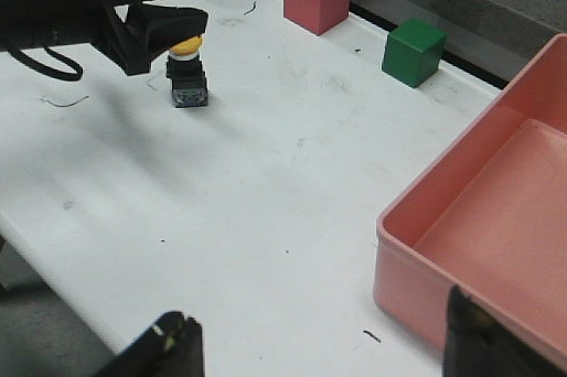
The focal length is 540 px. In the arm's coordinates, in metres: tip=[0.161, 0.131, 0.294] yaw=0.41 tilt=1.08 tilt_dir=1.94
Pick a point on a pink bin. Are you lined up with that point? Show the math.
Pink bin: pixel (537, 214)
Where the gripper would land if lowered straight down: below the image
Error right in the image ≈ 0.222 m
Error up in the image ≈ 0.269 m
Image right, in the arm's axes = (cos(yaw), sin(yaw)) = (cos(0.41), sin(0.41)) = (0.917, 0.399)
Image up, in the arm's axes = (-sin(yaw), cos(yaw)) = (-0.399, 0.917)
Move = error right × image right + error up × image up = 0.222 × (0.917, 0.399) + 0.269 × (-0.399, 0.917) = (0.096, 0.335) m
Goal = tip + move = (0.161, 0.131) + (0.096, 0.335) = (0.257, 0.466) m
Distance to move = √(0.096² + 0.335²) = 0.348 m
Lined up (within 0.02 m)? 0.348 ≥ 0.02, so no
